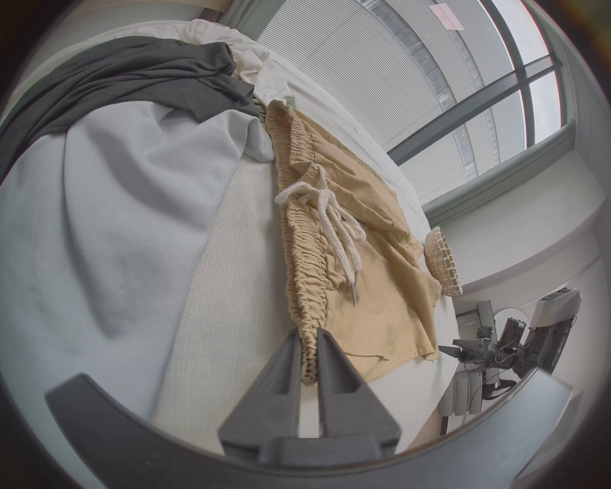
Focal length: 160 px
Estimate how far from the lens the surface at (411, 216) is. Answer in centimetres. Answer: 60.1 cm.
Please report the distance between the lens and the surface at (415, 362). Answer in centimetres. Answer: 21.7 cm.
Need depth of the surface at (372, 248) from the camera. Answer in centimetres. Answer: 21.9 cm.
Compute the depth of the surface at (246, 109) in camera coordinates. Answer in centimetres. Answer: 12.3 cm.
